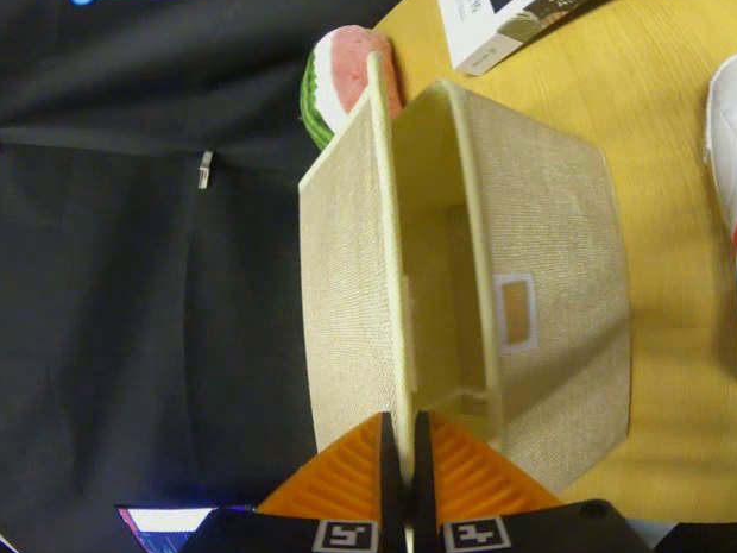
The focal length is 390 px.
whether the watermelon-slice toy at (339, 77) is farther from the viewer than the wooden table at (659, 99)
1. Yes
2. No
1
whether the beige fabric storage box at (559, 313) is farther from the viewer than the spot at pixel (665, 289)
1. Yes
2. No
2
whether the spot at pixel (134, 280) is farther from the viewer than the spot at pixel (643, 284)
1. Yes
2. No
1
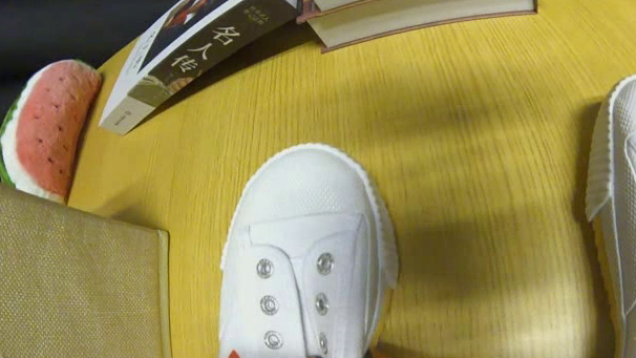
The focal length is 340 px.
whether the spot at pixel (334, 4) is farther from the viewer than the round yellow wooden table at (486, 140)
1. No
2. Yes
2
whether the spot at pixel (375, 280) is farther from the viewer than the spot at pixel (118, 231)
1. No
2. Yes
1
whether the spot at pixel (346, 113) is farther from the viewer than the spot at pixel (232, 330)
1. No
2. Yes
2
